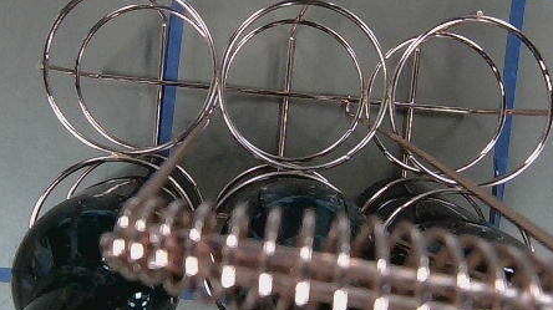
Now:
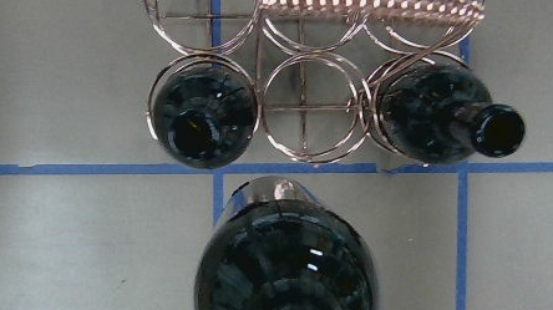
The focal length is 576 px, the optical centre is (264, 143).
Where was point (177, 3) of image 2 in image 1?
[119, 59]
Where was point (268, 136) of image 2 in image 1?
hidden
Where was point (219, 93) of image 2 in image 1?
hidden
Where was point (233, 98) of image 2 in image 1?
hidden
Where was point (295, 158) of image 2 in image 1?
hidden
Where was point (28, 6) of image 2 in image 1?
out of view
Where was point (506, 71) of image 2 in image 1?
out of view
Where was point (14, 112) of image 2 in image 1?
out of view
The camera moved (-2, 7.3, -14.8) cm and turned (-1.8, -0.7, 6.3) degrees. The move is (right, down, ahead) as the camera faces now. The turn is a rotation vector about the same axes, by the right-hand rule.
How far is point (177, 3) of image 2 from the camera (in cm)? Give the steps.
In image 1: (119, 59)
Lens distortion: small
Without the rotation = (119, 59) rotated by (1.8, 0.7, -6.3) degrees = (116, 57)
Parallax in x = 116 - 177 = -61 px
Pixels from centre = 116 - 264 = -148 px
Depth = (focal length × move right - pixels from centre × move ahead) / parallax = (576 × (-2) - (-148) × (-14.8)) / (-61) = (-1152 - 2190.4) / (-61) = -3342.4 / (-61) = 54.8 cm
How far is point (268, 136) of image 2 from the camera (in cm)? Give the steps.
In image 1: hidden, so can't triangulate
Depth ≈ 54.3 cm
